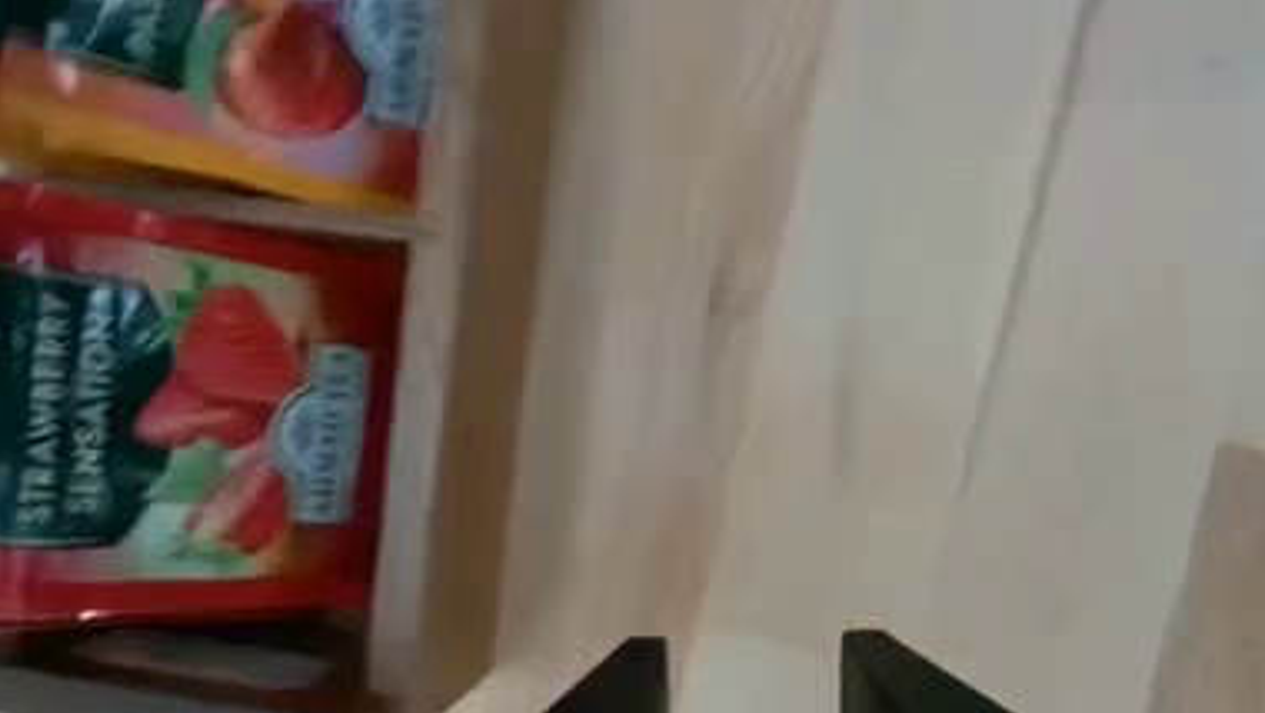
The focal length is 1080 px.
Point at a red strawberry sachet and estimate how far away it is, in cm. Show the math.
Position in the image: (128, 371)
Opposite edges: (96, 618), (136, 207)
Apparent size = √((136 − 96)² + (618 − 207)²) = 413 px
True size ≈ 6.5 cm
Distance from the camera = focal length × true size ÷ apparent size = 1080 × 6.5 ÷ 413 = 17.0 cm
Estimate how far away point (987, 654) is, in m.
0.207
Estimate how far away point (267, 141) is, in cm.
16.8
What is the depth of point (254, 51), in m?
0.164
